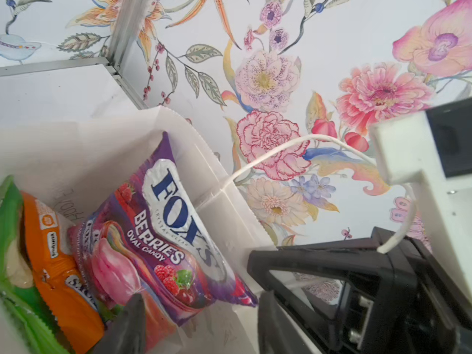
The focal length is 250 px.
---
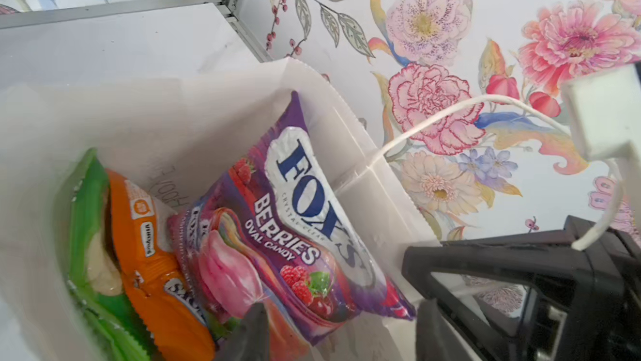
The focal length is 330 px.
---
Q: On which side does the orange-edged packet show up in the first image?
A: left
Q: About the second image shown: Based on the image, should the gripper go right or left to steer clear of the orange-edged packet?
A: right
